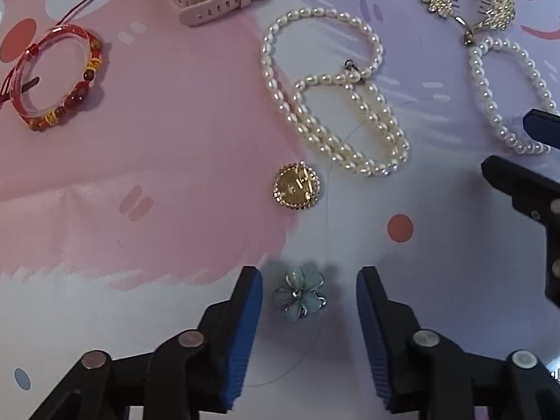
- the gold round brooch seen at x=297, y=187 width: 2.1 centimetres
- the teal flower brooch seen at x=300, y=293 width: 2.1 centimetres
